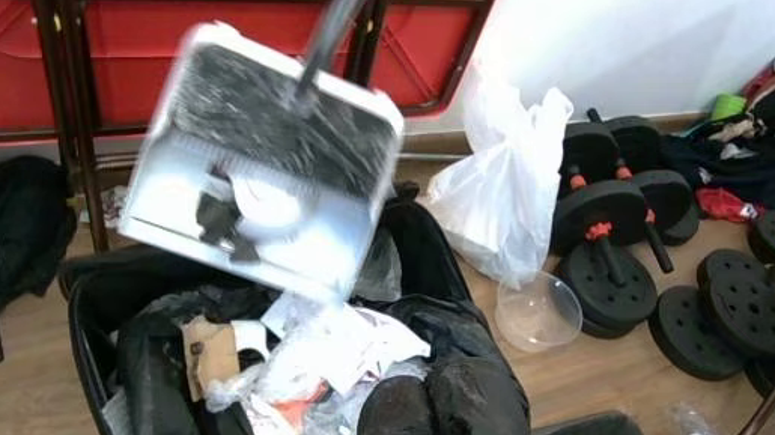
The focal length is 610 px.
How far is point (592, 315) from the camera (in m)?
1.177
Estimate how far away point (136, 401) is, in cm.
63.7
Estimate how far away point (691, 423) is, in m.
1.154
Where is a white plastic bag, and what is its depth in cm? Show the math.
Location: (513, 188)
Endpoints: (474, 266), (520, 101)
Size in pixels = √((520 − 474)² + (266 − 101)²) = 171 px
Physical size ≈ 31.7 cm
Distance from the camera = focal length × physical size / size in pixels = 610 × 31.7 / 171 = 113.1 cm
